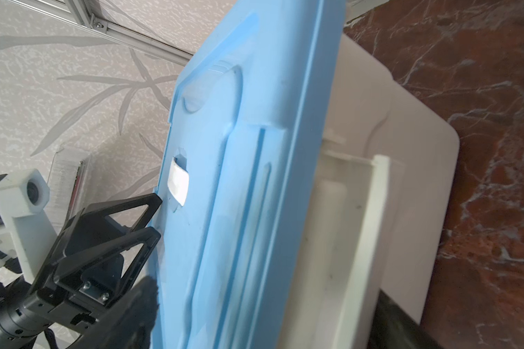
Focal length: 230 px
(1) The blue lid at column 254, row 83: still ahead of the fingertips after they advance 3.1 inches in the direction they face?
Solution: no
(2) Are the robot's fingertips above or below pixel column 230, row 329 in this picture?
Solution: above
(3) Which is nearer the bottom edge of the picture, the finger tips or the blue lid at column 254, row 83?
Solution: the finger tips
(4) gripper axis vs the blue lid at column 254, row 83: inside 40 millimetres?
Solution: no
